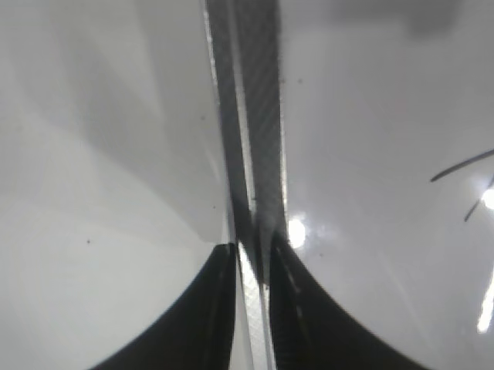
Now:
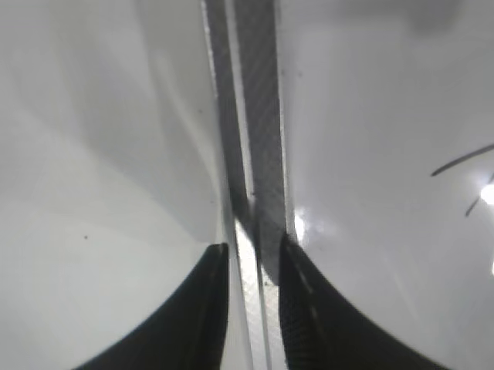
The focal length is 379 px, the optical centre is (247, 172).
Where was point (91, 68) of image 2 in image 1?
[96, 76]
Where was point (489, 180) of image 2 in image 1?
[489, 184]
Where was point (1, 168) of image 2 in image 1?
[7, 174]
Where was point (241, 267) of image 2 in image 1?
[242, 271]
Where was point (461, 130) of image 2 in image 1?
[458, 137]
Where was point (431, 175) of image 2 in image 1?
[430, 181]
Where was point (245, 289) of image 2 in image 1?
[246, 293]
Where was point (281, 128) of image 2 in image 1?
[282, 135]
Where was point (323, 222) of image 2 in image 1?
[323, 227]
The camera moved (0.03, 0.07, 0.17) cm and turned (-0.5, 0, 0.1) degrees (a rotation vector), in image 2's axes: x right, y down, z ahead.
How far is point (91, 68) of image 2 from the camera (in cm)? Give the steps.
Match in image 1: (96, 76)
Lens distortion: small
With the camera's turn undone = (96, 76) rotated by (0.5, 0, -0.1) degrees = (95, 73)
Disparity in y = 73 - 68 = 5 px, too small to triangulate
Depth ≈ 9.1 cm
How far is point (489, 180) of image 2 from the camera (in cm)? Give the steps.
Match in image 1: (489, 184)
Lens distortion: small
With the camera's turn undone = (489, 184) rotated by (0.5, 0, -0.1) degrees = (489, 180)
Disparity in x = 489 - 489 = 0 px, too small to triangulate
Depth ≈ 11.7 cm
